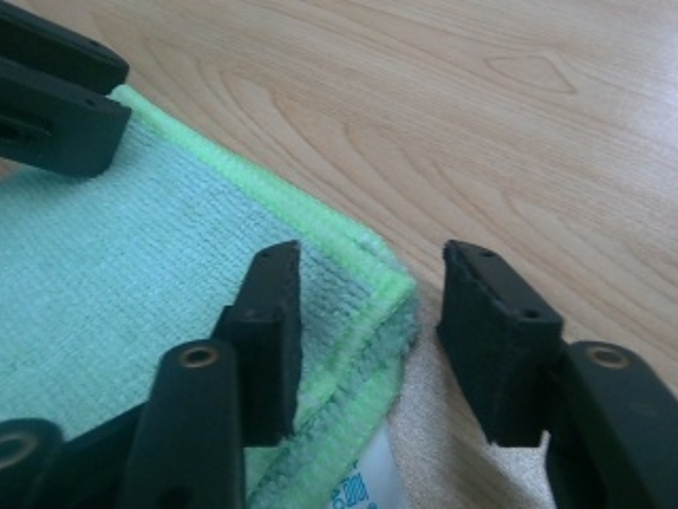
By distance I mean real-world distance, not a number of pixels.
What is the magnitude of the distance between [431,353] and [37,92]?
11.3cm

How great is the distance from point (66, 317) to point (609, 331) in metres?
0.120

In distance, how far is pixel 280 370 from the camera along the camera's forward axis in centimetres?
6.8

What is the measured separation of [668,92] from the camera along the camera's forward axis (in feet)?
0.477

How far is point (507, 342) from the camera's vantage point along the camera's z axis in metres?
0.070

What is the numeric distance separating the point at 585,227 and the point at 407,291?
0.064 m

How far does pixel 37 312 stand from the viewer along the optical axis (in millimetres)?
95

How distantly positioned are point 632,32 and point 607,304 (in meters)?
0.109

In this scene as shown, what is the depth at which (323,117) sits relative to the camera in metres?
0.149

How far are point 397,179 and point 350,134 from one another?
0.074 feet

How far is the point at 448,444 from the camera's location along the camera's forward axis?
9.8cm

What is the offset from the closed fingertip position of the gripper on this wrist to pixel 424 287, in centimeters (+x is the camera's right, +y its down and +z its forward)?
(1.4, 0.2, 0.4)

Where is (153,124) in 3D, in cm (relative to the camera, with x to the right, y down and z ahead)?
(-5.2, -3.7, 12.9)

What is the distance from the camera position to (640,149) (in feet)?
0.441

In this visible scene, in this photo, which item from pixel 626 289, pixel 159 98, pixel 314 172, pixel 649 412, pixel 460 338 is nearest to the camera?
pixel 649 412

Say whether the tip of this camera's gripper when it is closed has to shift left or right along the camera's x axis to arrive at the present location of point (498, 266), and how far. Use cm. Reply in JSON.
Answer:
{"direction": "right", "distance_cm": 2.2}

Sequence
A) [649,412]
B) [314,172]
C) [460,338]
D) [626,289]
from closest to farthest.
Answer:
[649,412] → [460,338] → [626,289] → [314,172]

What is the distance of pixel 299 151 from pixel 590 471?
0.363ft

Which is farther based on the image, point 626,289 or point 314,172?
point 314,172

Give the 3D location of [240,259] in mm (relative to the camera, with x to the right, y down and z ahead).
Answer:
(-21, 1, 97)

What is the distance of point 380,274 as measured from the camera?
0.296 ft

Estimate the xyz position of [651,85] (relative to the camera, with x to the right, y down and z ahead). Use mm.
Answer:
(100, -54, 147)

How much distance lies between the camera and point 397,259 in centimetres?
12.0

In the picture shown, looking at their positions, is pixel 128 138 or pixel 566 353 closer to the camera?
pixel 566 353

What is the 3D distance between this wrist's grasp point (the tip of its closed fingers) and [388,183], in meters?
0.035

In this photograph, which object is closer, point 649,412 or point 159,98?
point 649,412

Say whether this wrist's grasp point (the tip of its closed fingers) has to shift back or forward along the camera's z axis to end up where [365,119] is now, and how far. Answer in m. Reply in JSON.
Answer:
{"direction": "forward", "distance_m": 0.035}
